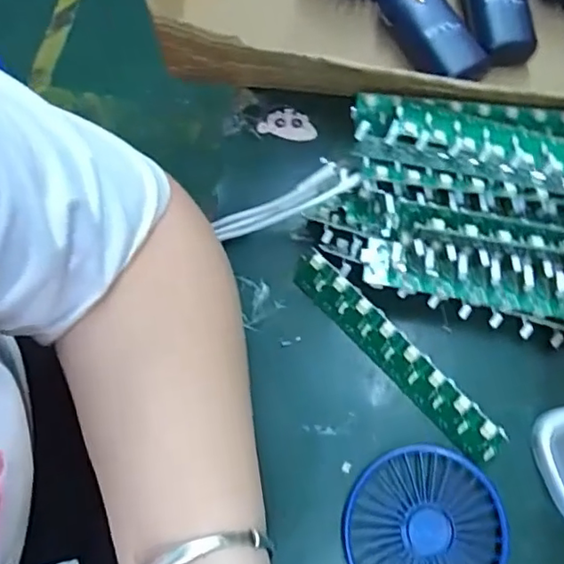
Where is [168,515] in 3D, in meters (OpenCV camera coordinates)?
(-0.049, 0.104, 0.261)

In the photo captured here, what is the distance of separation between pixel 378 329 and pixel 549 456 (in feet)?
0.393

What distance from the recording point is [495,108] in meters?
0.370

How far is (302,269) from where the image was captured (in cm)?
36.4

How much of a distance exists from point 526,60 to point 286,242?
228mm

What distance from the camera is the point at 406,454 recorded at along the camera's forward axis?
31.5cm

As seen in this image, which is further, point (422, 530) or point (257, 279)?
point (257, 279)

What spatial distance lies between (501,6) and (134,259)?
0.318 metres

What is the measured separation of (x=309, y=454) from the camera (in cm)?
33.1

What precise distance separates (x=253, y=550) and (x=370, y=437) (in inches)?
4.09

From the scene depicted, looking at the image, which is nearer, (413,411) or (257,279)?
(413,411)

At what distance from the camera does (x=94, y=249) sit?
0.266 metres

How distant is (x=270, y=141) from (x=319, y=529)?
0.255 metres

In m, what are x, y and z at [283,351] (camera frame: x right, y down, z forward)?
(0.002, 0.043, 0.350)

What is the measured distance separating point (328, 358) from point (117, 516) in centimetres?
14.2

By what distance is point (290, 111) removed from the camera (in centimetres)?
40.7

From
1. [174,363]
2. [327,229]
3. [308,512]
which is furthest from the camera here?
[327,229]

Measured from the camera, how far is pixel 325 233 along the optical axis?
359 mm

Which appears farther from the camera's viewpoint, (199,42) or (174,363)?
(199,42)

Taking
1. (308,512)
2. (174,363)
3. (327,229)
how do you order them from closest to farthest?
(174,363), (308,512), (327,229)

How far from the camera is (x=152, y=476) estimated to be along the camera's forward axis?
26.5cm

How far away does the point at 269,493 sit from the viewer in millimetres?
333

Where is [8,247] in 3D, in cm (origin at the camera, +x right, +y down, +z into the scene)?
(-10.1, -1.3, 22.8)
